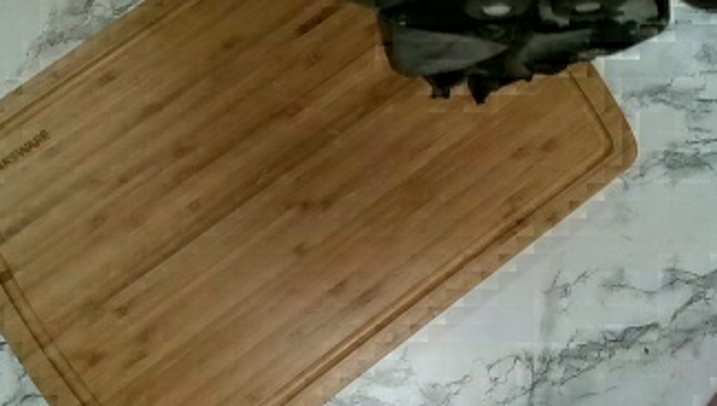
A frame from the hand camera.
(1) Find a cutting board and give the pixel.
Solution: column 250, row 228
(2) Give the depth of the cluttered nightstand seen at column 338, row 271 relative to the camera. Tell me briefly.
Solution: I'd need a view that shows the cluttered nightstand, and this one doesn't.
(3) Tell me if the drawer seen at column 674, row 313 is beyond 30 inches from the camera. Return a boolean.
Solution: I can't tell, because I don't see any drawer.
